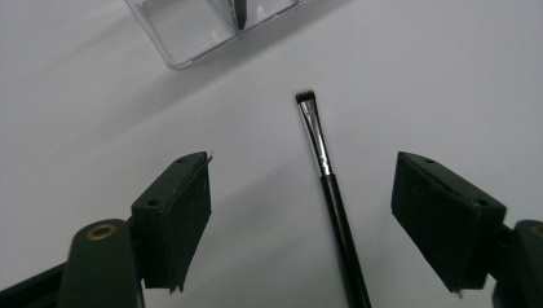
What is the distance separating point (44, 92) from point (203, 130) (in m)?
0.098

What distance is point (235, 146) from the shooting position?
0.470 feet

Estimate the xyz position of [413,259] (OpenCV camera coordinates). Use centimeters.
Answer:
(6.2, 4.6, 12.3)

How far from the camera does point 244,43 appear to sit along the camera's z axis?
0.163 meters

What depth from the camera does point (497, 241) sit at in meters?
0.064

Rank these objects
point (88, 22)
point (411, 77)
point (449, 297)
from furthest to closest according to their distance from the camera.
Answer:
point (88, 22) > point (411, 77) > point (449, 297)

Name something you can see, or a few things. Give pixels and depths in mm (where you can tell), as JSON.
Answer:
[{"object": "clear divided holder", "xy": [191, 31]}, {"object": "thin black makeup brush", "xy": [327, 174], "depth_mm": 135}]

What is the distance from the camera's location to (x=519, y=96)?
14.4 centimetres

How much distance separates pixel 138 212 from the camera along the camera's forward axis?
6.5 cm

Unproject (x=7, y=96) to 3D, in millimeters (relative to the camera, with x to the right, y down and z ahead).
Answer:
(-151, -33, 160)

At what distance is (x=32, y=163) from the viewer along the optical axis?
0.480ft

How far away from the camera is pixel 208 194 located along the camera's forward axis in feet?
0.314

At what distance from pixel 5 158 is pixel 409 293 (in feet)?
0.687

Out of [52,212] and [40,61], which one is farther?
[40,61]

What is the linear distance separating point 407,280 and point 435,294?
0.039 ft

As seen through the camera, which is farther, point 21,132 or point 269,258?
point 21,132

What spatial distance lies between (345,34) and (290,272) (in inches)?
5.18

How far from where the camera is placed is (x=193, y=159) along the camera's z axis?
0.091m
